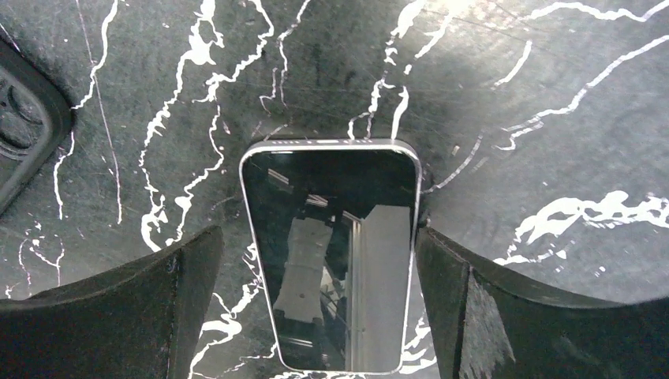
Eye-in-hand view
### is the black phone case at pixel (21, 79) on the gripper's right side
No.

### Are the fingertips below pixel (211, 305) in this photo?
No.

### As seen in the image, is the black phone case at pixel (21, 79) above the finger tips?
Yes.

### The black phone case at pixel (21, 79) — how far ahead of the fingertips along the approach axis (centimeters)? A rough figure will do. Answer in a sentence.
The forward distance from the fingertips along the gripper's axis to the black phone case at pixel (21, 79) is 3cm.

